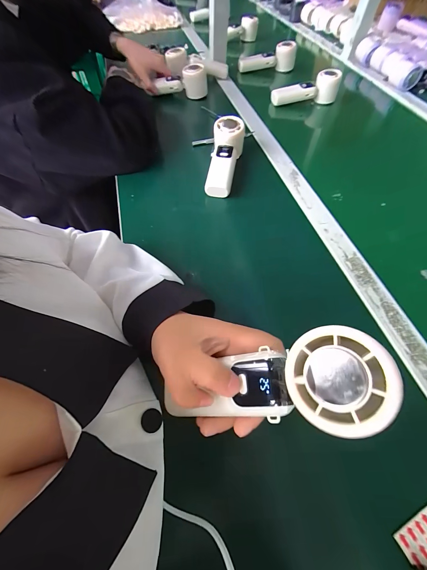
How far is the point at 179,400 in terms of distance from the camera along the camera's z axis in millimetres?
163

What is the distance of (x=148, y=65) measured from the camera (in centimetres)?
61.3

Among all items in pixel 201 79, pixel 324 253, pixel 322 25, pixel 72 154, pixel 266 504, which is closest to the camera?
pixel 266 504

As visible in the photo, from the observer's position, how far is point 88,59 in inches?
24.84

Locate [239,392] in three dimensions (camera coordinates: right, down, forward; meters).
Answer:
(0.018, 0.075, 0.170)

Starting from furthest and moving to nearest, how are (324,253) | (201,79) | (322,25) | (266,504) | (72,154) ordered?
(322,25)
(201,79)
(324,253)
(72,154)
(266,504)

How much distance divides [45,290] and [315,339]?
20.3 cm

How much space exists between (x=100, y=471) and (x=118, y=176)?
45.8 cm

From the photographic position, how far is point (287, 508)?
24.6 cm

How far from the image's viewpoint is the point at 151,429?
0.21 m

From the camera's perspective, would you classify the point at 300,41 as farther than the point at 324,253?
Yes

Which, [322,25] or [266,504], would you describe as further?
[322,25]

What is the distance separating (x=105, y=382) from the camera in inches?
7.76

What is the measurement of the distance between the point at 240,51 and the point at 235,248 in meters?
0.86

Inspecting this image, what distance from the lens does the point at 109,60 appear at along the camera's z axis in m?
0.68

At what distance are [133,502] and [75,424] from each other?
7.1cm

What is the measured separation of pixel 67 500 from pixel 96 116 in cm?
48.0

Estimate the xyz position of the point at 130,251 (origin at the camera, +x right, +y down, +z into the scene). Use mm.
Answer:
(-108, -43, 319)

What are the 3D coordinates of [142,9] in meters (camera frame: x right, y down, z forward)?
(-0.309, -1.202, 1.069)

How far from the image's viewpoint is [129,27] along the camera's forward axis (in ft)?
3.03

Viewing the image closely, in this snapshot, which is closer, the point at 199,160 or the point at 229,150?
the point at 229,150

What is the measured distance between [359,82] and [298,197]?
0.70 metres

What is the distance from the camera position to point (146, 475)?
0.19 metres
